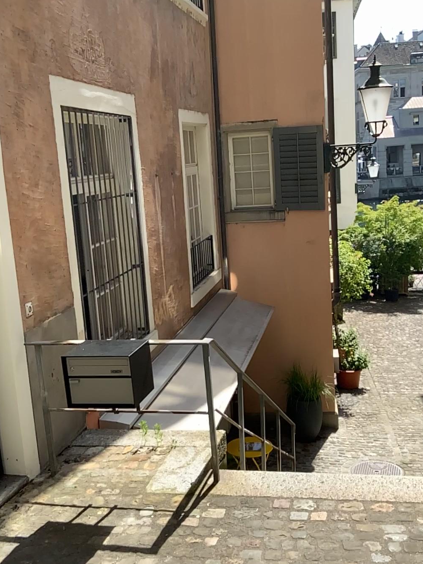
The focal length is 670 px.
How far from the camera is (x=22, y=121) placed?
4326 mm

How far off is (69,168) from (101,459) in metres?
2.08

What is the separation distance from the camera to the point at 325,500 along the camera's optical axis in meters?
3.77

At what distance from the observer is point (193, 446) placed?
459cm

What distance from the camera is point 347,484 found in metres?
3.91

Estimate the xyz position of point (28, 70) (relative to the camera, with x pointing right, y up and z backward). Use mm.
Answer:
(-1174, 1358, -4384)

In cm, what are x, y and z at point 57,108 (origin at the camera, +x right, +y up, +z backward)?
(-108, 121, -477)

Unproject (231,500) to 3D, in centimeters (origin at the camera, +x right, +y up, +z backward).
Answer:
(11, -125, -385)

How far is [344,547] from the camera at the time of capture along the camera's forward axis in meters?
3.30

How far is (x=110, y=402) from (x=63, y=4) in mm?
2862

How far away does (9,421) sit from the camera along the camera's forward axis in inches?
169

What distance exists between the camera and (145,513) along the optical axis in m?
3.78

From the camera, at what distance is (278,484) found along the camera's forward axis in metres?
4.03

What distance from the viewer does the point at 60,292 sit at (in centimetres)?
486
